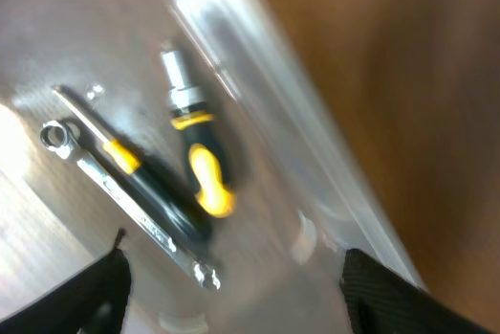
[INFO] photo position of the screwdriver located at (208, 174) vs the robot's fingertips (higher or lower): higher
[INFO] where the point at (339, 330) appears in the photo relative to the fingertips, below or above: below
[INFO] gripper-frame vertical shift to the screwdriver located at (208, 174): down by 2.6 cm
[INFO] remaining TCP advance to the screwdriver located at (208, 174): 11.8 cm
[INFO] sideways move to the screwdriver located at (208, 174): left by 1.8 cm
